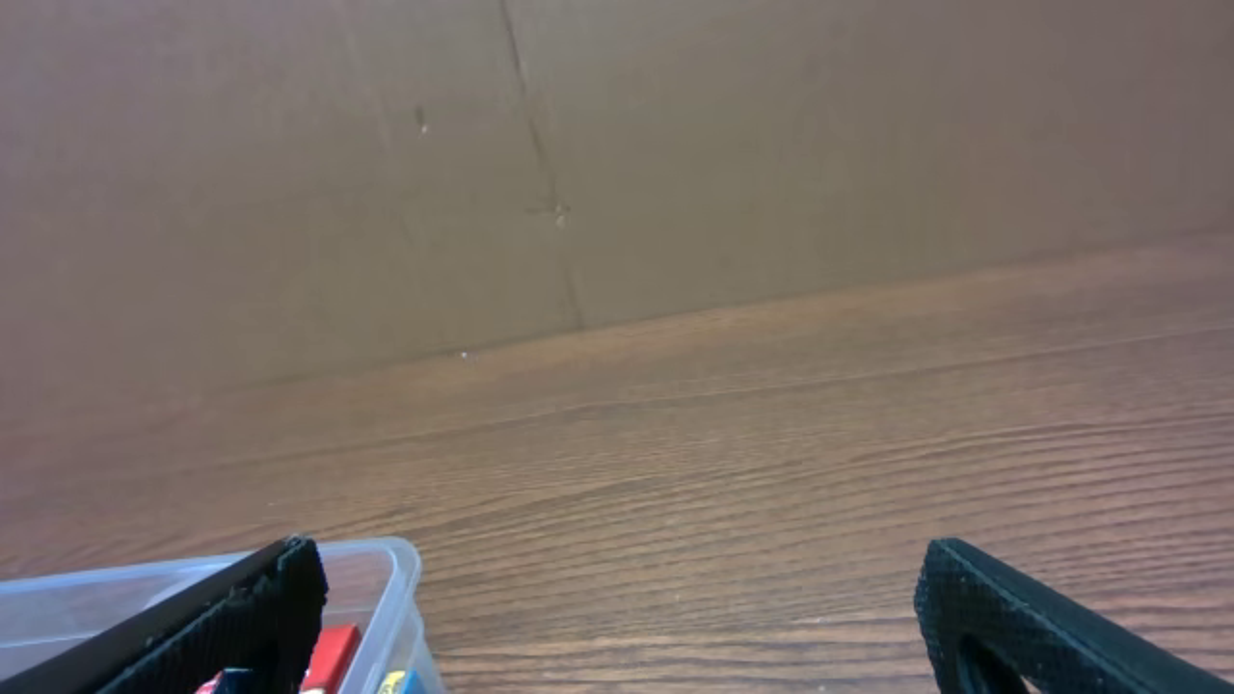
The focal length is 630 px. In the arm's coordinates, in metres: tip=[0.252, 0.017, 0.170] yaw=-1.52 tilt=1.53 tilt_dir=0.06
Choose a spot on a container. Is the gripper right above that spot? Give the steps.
Container: at (58, 608)
Where the gripper would land: below the picture
Error right in the picture ≈ -0.271 m
Error up in the picture ≈ 0.122 m
Picture right, in the arm's axes = (cos(yaw), sin(yaw)) = (cos(-1.52), sin(-1.52)) = (0.051, -0.999)
Picture up, in the arm's axes = (-sin(yaw), cos(yaw)) = (0.999, 0.051)
Move = error right × picture right + error up × picture up = -0.271 × (0.051, -0.999) + 0.122 × (0.999, 0.051) = (0.108, 0.277) m
Goal = tip + move = (0.252, 0.017) + (0.108, 0.277) = (0.360, 0.294) m
Distance to move = √(0.108² + 0.277²) = 0.297 m
Lined up (within 0.02 m)? 0.297 ≥ 0.02, so no
